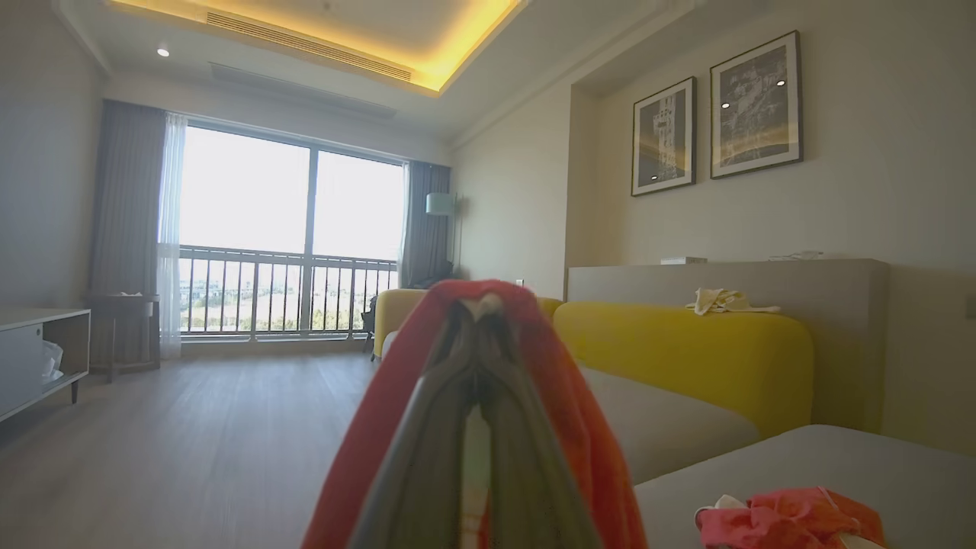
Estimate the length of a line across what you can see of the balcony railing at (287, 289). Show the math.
True size ≈ 70.6 cm
Edge pixels: (285, 335), (289, 254)
Apparent size = √((289 - 285)² + (335 - 254)²) = 81 px
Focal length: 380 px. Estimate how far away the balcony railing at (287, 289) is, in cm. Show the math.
Distance = focal length × true size / apparent size = 380 × 70.6 / 81 = 331.2 cm
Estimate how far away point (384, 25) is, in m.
2.527
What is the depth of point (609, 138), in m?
2.566
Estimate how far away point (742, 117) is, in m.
1.804
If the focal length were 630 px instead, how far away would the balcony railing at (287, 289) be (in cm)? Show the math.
Distance = focal length × true size / apparent size = 630 × 70.6 / 81 = 549.1 cm
